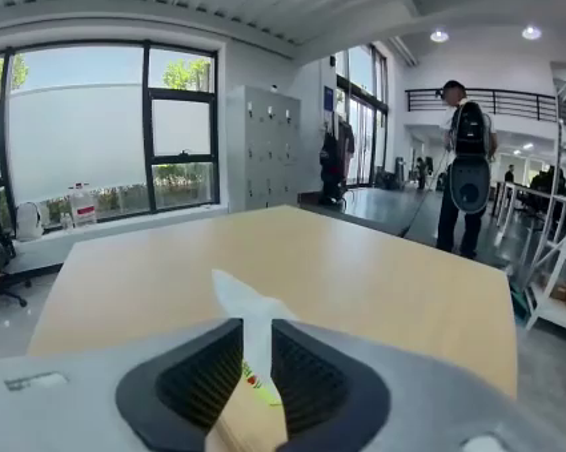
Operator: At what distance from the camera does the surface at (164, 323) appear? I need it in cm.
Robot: 28.4 centimetres, roughly.
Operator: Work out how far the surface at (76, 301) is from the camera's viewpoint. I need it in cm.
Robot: Close to 27.3 centimetres.
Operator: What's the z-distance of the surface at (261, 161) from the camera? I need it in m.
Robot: 2.269 metres, roughly.
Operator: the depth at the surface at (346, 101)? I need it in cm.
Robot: Somewhere near 416.6 centimetres.
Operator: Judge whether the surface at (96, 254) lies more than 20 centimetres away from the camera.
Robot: yes
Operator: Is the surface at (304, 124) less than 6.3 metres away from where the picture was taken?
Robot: yes
